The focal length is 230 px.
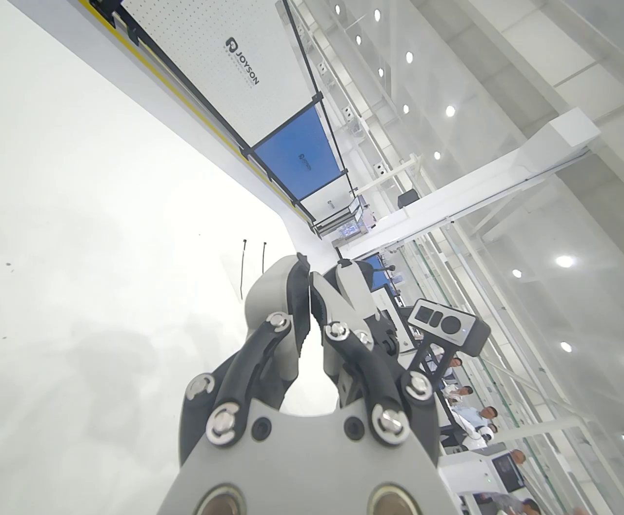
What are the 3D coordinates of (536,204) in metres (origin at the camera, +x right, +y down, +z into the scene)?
(3.195, -0.760, 3.182)

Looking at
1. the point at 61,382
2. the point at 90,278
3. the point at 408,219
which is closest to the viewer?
the point at 61,382

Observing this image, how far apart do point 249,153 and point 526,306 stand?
507.9 cm

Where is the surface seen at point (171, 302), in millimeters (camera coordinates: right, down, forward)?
(-156, 50, 236)

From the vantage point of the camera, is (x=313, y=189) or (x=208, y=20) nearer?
(x=208, y=20)

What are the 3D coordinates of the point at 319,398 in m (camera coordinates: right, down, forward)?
(0.015, 0.276, 0.413)

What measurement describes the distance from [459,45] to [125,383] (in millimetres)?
4903

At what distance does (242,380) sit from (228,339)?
0.242m

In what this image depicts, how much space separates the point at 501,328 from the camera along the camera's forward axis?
4124mm

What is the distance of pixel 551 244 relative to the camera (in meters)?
3.114

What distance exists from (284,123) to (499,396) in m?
6.274

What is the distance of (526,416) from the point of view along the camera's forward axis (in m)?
3.962

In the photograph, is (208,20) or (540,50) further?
(540,50)

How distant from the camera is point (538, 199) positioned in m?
3.116

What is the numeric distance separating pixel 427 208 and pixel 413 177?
157.7 centimetres

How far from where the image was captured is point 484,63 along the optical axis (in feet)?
9.929

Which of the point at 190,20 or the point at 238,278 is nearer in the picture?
the point at 238,278

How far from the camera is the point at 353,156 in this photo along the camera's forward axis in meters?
4.810

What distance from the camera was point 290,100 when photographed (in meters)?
2.169

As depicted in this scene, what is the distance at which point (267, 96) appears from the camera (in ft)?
6.750

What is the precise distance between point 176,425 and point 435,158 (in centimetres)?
538.8

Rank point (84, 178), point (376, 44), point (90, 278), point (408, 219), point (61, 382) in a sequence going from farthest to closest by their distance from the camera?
point (376, 44) → point (408, 219) → point (84, 178) → point (90, 278) → point (61, 382)

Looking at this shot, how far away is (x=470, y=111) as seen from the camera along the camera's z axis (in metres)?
3.461
